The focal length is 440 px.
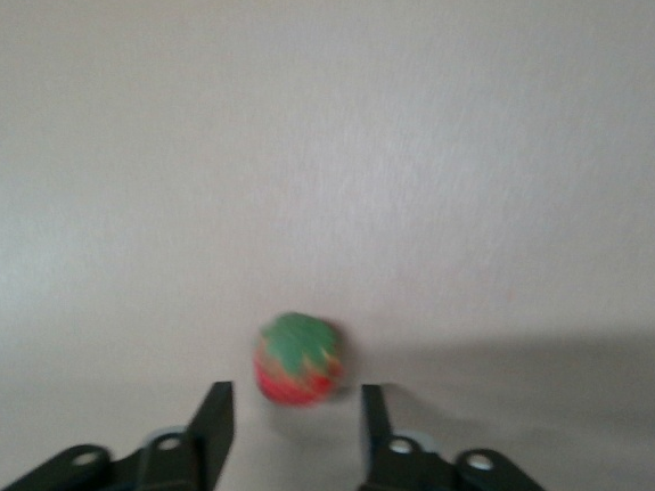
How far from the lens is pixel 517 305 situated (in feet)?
0.51

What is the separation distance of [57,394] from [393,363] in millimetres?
175

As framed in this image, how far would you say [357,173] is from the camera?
17.6 centimetres

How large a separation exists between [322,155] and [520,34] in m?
0.09

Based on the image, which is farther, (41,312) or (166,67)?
(41,312)

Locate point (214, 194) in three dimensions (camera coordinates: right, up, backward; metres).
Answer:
(-0.050, 0.023, -0.197)

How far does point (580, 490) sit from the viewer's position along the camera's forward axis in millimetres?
146

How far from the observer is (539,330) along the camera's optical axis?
15.2 cm

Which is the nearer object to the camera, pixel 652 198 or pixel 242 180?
pixel 652 198

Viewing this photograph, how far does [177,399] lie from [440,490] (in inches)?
5.32

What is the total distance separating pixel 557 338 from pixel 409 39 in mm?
124

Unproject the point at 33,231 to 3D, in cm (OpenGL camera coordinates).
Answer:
(-15.7, 0.7, -23.3)

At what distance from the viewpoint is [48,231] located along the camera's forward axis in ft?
0.75

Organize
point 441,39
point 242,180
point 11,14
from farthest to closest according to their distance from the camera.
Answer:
point 11,14
point 242,180
point 441,39

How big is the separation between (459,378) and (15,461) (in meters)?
0.23

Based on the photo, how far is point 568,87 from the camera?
152 mm

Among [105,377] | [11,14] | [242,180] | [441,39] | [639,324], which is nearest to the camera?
[639,324]

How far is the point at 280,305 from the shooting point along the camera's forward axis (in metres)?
0.18

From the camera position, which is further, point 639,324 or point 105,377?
point 105,377

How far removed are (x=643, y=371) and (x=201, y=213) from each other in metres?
0.18

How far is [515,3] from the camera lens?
0.16 metres

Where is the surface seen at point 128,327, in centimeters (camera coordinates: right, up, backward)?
(-9.5, -3.9, -21.0)

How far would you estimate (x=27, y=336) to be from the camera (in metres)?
0.23
